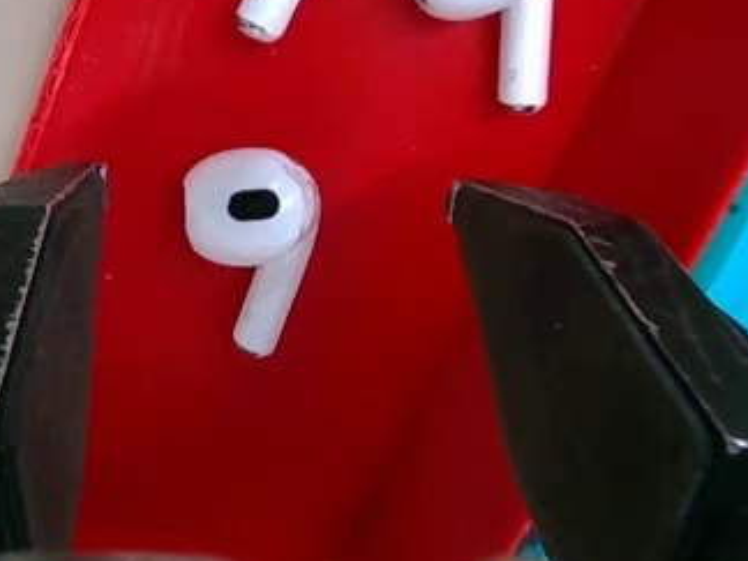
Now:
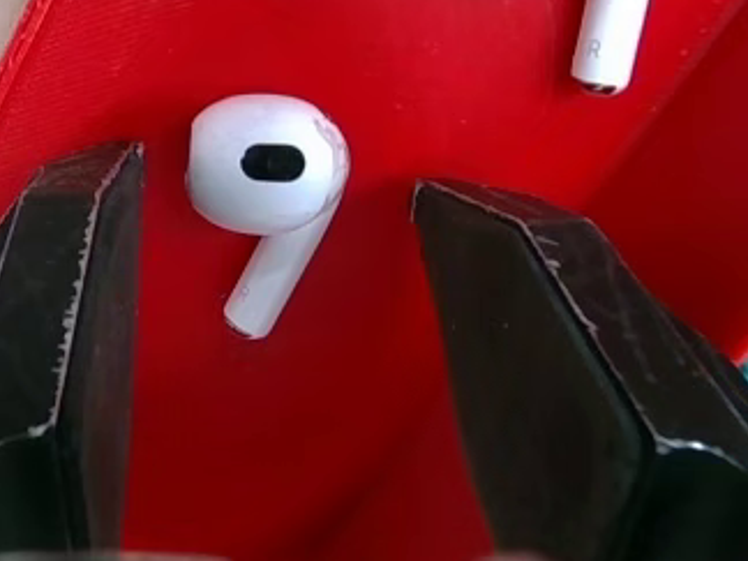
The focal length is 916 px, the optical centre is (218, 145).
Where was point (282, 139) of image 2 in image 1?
[258, 184]
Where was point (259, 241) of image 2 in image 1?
[255, 271]
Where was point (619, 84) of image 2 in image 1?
[538, 102]
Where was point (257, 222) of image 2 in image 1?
[247, 255]
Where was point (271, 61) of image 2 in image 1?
[243, 119]
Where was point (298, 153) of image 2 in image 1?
[273, 194]
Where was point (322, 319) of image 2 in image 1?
[318, 333]
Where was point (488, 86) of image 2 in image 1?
[429, 118]
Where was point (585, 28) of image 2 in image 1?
[503, 61]
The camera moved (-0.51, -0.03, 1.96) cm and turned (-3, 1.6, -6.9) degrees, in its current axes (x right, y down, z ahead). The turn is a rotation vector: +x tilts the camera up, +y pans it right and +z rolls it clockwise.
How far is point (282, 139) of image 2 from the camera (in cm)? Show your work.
In image 1: (258, 184)
Lens distortion: small
Without the rotation = (258, 184) rotated by (3, -1.6, 6.9) degrees = (230, 139)
Parallax in x = 230 - 282 = -52 px
Pixels from centre = 230 - 218 = 12 px
Depth = (focal length · move right - pixels from centre · move ahead) / parallax = (916 · (-0.51) - 12 · 1.96) / (-52) = (-467.16 - 23.52) / (-52) = -490.68 / (-52) = 9.4 cm
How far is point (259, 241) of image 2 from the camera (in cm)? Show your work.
In image 1: (255, 271)
Lens distortion: small
Without the rotation = (255, 271) rotated by (3, -1.6, 6.9) degrees = (217, 224)
Parallax in x = 217 - 259 = -42 px
Pixels from centre = 217 - 218 = -1 px
Depth = (focal length · move right - pixels from centre · move ahead) / parallax = (916 · (-0.51) - (-1) · 1.96) / (-42) = (-467.16 - (-1.96)) / (-42) = -465.2 / (-42) = 11.1 cm
